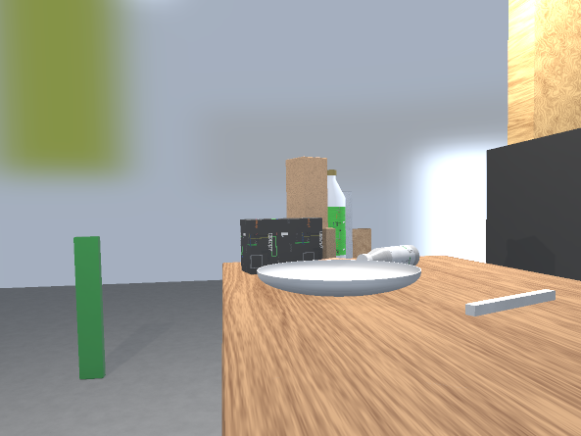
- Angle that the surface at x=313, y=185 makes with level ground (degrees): 90
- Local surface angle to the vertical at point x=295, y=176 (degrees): 0
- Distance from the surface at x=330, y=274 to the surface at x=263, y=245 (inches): 5.9
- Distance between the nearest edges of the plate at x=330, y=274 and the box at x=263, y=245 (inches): 2.9
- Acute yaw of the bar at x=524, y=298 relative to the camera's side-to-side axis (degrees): 32
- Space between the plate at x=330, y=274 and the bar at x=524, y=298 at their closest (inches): 4.3
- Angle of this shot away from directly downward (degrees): 89
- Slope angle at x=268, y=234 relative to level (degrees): 90
